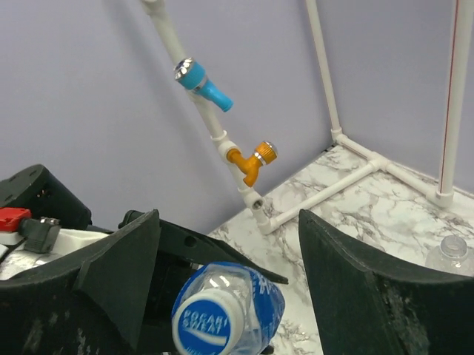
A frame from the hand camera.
With one ping from a sonar on the camera, would it pick up the echo off the orange valve after the one off the blue-labelled bottle located at column 227, row 310? Answer: yes
If this photo were flipped upside down, would the blue-labelled bottle located at column 227, row 310 appear above the orange valve? Answer: yes
